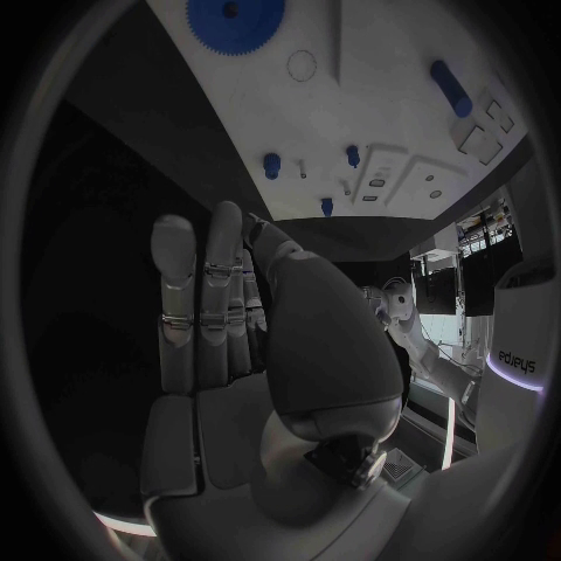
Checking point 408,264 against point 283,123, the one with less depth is point 283,123.
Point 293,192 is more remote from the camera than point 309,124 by 11.0 centimetres.
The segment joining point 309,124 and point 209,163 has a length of 13.1 centimetres.
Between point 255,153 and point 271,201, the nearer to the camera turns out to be point 255,153.
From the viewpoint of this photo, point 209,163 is 17.7 centimetres away.
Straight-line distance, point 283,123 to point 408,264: 160.3 centimetres.
